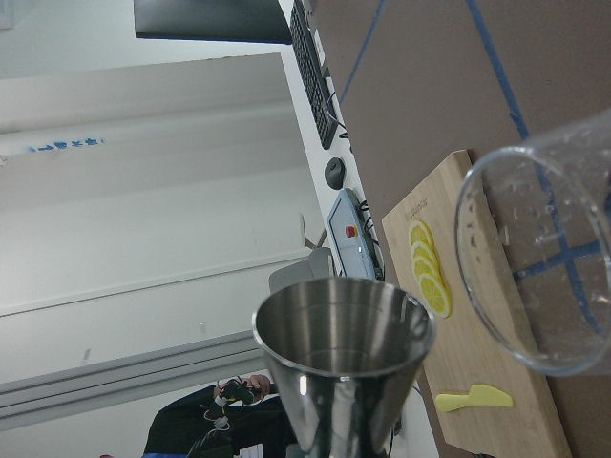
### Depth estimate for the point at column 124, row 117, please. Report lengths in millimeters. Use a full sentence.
The range from the camera to the point at column 124, row 117 is 2476 millimeters.

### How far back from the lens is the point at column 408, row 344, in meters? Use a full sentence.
The point at column 408, row 344 lies at roughly 0.177 meters from the camera.

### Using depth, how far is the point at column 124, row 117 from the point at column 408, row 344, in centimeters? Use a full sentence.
The distance from the point at column 124, row 117 to the point at column 408, row 344 is 261.9 centimeters.

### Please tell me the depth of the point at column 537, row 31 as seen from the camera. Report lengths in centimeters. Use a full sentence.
Measured from the camera, the point at column 537, row 31 is 35.1 centimeters away.

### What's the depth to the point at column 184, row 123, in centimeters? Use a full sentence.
The point at column 184, row 123 is at a depth of 251.8 centimeters.

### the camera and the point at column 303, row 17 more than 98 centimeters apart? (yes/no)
yes

